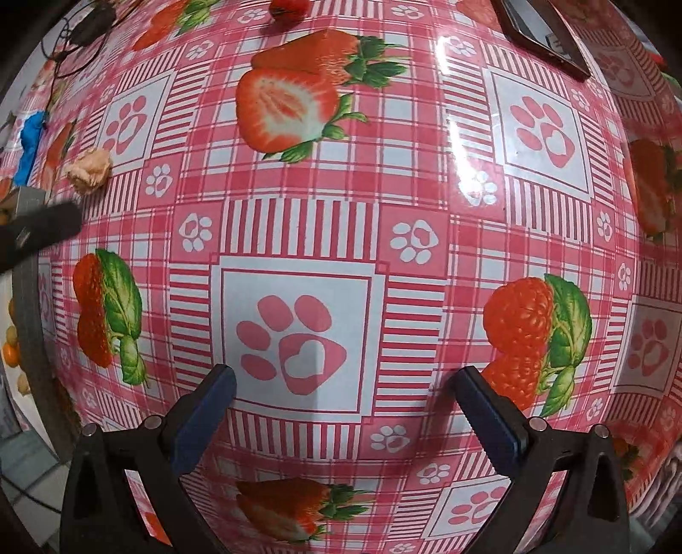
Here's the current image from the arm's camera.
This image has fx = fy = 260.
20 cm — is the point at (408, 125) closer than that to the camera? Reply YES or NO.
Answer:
YES
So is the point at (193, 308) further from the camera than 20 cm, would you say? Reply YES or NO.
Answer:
NO
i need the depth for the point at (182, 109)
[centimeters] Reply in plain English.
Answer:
Its depth is about 9.6 cm.
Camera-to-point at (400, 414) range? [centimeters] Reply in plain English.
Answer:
About 11.0 cm.
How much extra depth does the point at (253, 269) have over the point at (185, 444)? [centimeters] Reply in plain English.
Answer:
The point at (253, 269) is farther by 4.4 cm.
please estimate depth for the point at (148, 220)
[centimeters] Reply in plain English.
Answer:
Roughly 10.4 cm from the viewpoint.
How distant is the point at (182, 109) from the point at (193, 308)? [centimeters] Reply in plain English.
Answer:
The distance is about 10.8 cm.
